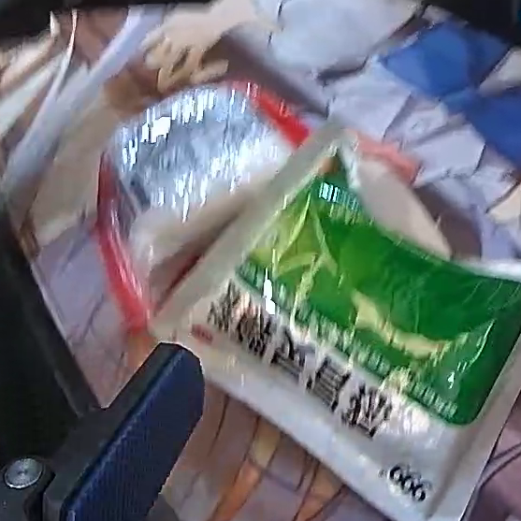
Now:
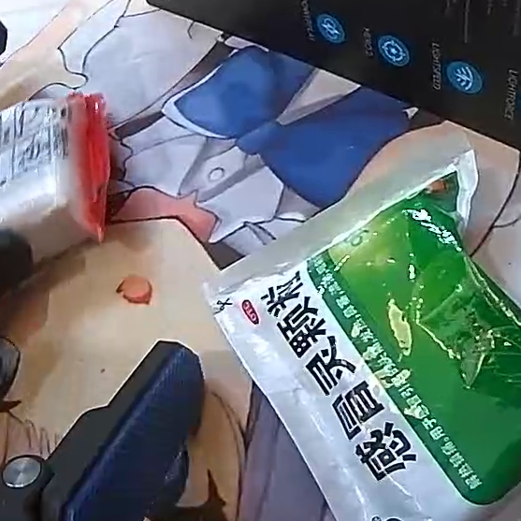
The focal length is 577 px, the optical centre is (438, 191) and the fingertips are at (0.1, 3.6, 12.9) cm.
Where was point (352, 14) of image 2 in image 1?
out of view
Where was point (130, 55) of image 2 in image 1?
[327, 11]
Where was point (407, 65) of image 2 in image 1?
out of view
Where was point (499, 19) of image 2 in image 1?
out of view
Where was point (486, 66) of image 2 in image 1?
out of view
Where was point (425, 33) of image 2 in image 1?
out of view
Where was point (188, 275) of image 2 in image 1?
[393, 209]
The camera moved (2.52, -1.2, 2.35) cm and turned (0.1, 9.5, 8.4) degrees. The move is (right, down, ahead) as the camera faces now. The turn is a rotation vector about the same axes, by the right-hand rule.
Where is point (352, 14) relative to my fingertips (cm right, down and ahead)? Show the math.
Same point in image 1: out of view, so can't triangulate
Depth: about 15.6 cm
Right of the camera: about -2.5 cm
Down from the camera: about -5.0 cm
Offset = (right, down, depth) - fingertips = (-2.5, -5.0, 15.6) - (0.1, 3.6, 12.9) = (-2.6, -8.6, 2.7) cm
Would closing now pinch that exact spot? no
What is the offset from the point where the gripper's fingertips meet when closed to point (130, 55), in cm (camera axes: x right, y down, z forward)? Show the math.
Same point in image 1: (327, 11)
Lens distortion: too large to triangulate
Depth: about 19.3 cm
Right of the camera: about -11.8 cm
Down from the camera: about -5.2 cm
Offset = (right, down, depth) - fingertips = (-11.8, -5.2, 19.3) - (0.1, 3.6, 12.9) = (-11.9, -8.8, 6.4) cm
Would closing now pinch that exact spot? no
